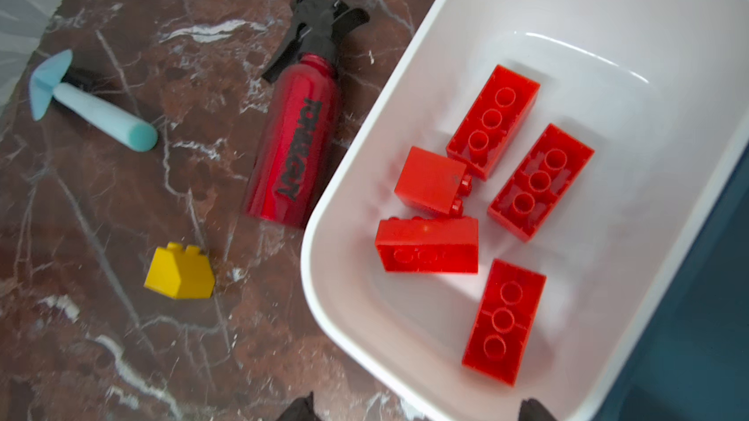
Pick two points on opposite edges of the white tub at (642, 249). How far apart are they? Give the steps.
True span ≈ 16.2 cm
Edge pixels: (385, 86), (684, 254)
Span in pixels = √((684 - 385)² + (254 - 86)²) = 343 px
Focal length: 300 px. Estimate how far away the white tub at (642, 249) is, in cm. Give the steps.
Distance = focal length · true span / span in pixels = 300 · 16.2 / 343 = 14.2 cm
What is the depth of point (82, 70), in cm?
32.1
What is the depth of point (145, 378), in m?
0.253
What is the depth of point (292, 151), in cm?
20.2
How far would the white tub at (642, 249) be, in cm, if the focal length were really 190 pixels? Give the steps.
Distance = focal length · true span / span in pixels = 190 · 16.2 / 343 = 9.0 cm
